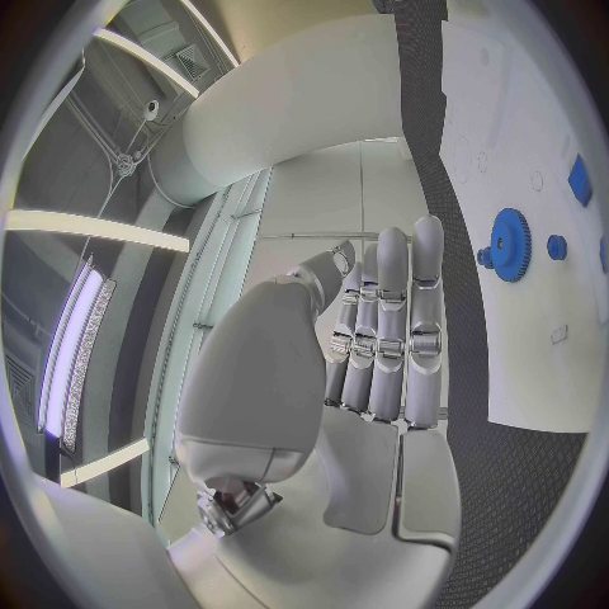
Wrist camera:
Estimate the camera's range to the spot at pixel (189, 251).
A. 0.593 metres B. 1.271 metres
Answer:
B
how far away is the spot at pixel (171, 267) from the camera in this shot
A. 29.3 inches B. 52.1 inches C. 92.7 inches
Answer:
B
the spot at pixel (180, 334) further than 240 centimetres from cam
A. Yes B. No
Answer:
B
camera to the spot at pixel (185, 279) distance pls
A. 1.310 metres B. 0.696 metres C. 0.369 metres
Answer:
A
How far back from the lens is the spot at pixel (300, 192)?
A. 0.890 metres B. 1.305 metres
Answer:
B
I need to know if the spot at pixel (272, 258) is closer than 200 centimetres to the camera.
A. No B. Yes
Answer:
B
